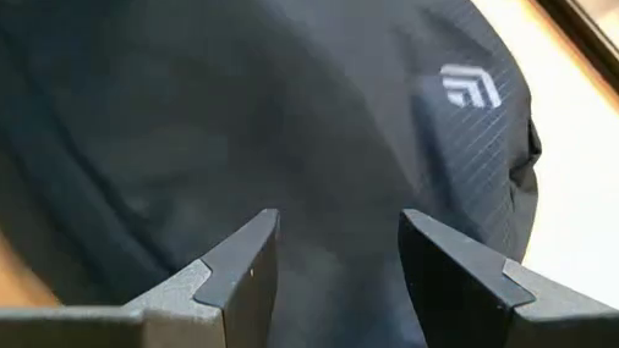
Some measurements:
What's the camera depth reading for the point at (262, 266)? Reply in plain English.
80 millimetres, roughly.
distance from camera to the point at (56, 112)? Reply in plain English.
Close to 179 millimetres.
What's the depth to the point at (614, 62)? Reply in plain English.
Close to 399 millimetres.
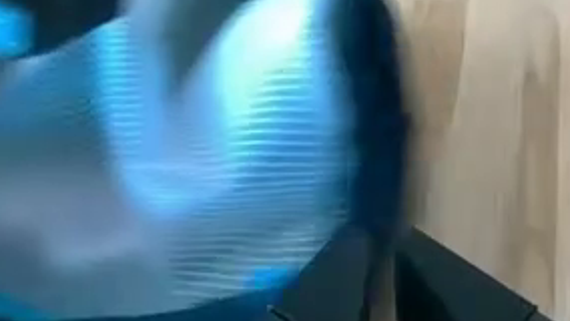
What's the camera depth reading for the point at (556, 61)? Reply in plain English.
290 millimetres, roughly.
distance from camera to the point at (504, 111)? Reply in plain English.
Close to 283 millimetres.
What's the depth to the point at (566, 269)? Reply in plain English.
Close to 237 millimetres.
